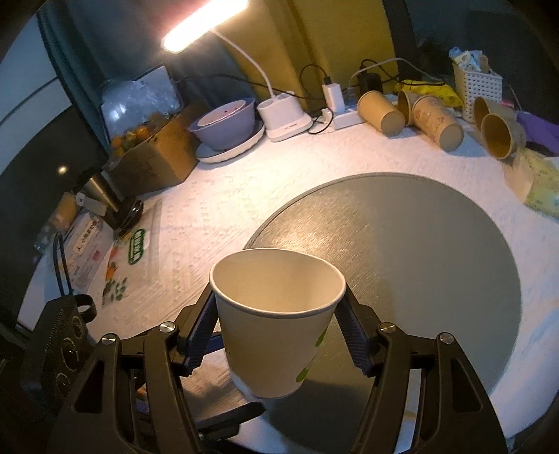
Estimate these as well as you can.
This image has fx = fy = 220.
Looking at this photo, what's the depth of the lilac bowl @ [223, 122]? Use centimetres. Round it. Use a full sentence.
The distance between the lens and the lilac bowl @ [223, 122] is 38 cm.
Relative to the camera, is the cup @ [276, 314] farther off than the cardboard box @ [157, 157]? (yes/no)
No.
I need the depth offset of the round grey mat @ [419, 251] relative to the spot at [259, 325], please. Use centimetres. Round it. Use a full sentence.
From the camera, the round grey mat @ [419, 251] is more distant than the spot at [259, 325] by 10 cm.
Is the spot at [154, 97] farther from the camera than the spot at [384, 66], or is it the other way around? Use a full sentence.
Between the spot at [154, 97] and the spot at [384, 66], the more distant from the lens is the spot at [154, 97].
Give me the depth of the spot at [334, 275]. Use centimetres. Round it. Use a full sentence.
The estimated depth of the spot at [334, 275] from the camera is 11 cm.
Is it the spot at [433, 250] or the spot at [338, 148] that's farther from the camera? Use a full sentence.
Of the spot at [433, 250] and the spot at [338, 148], the more remote from the camera is the spot at [338, 148].
What depth would a depth sensor at the camera report for the spot at [297, 81]? Use centimetres. Round it. Use a full sentence.
From where the picture was taken, the spot at [297, 81] is about 39 cm away.
